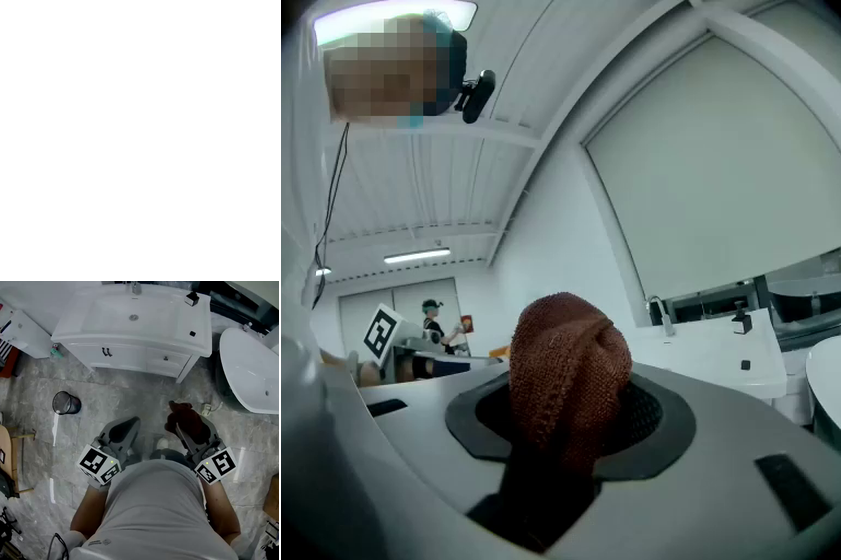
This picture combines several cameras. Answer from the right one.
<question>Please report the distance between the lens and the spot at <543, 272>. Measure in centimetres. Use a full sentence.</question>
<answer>The camera is separated from the spot at <543, 272> by 197.3 centimetres.</answer>
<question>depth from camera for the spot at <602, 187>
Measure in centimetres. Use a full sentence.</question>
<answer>The spot at <602, 187> is at a depth of 128.1 centimetres.</answer>
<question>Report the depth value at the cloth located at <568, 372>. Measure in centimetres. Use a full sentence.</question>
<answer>From the viewpoint of this photo, the cloth located at <568, 372> is 6.2 centimetres away.</answer>
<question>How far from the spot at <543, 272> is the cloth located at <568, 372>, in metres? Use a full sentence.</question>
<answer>distance from the cloth located at <568, 372> to the spot at <543, 272> is roughly 1.926 metres</answer>
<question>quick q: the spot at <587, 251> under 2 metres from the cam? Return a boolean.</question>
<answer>true</answer>
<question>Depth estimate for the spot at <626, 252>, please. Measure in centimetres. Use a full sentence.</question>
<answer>From where the picture was taken, the spot at <626, 252> is about 118.5 centimetres away.</answer>
